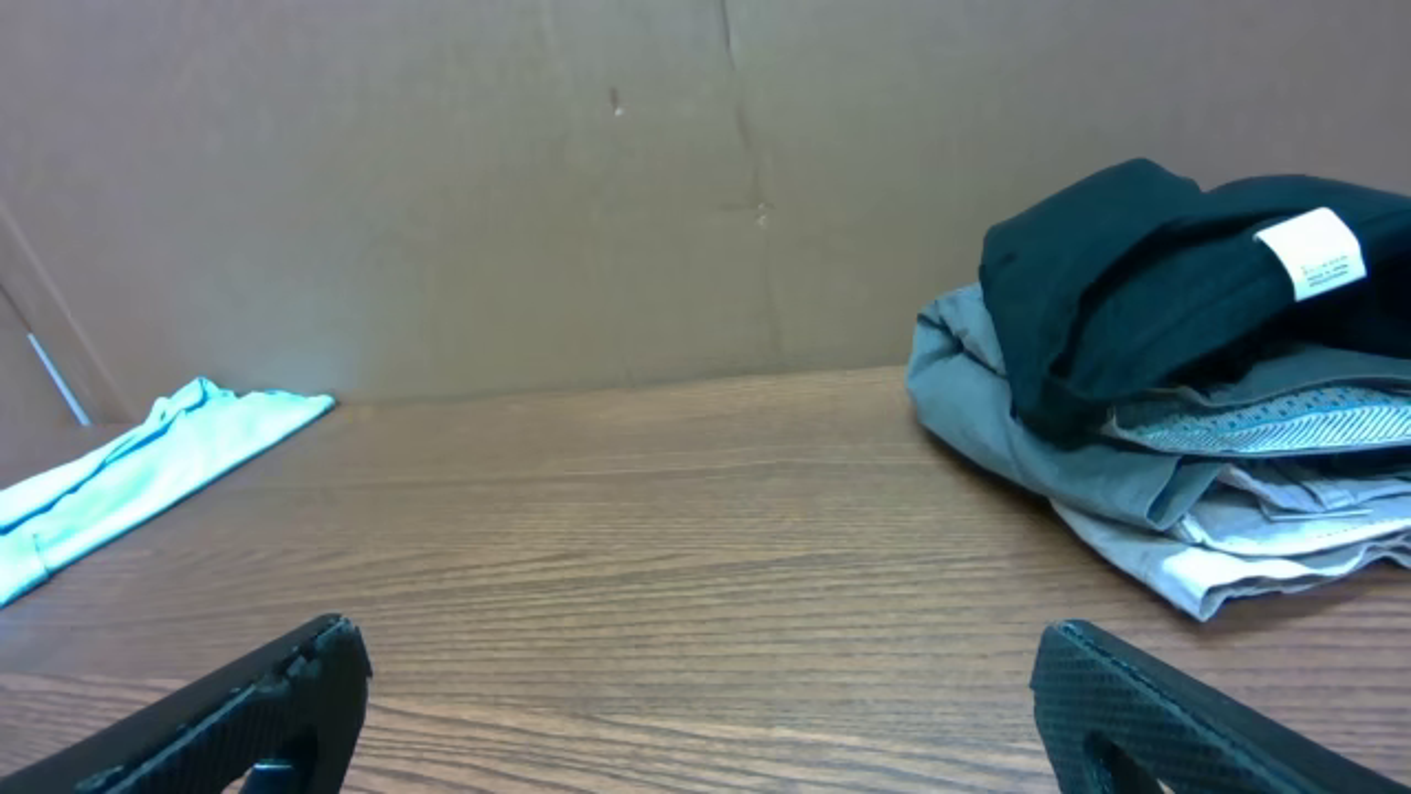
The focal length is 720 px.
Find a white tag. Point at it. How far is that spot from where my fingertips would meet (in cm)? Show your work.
Where the fingertips would meet: at (697, 656), depth ~ 9.5 cm
White tag: at (1310, 241), depth ~ 28.4 cm
Ahead = object depth - fingertip depth = 28.4 - 9.5 = 18.9 cm
Right of the fingertips ~ 24.6 cm
Down from the fingertips ~ -9.6 cm
Distance = sqrt(ahead**2 + right**2 + down**2) = sqrt(18.9**2 + 24.6**2 + (-9.6)**2) = 32.5 cm
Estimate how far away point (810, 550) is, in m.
0.41
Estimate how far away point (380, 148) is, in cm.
64.0
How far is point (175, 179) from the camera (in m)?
0.70
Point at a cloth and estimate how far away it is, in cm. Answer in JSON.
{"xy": [80, 503], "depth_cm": 63.2}
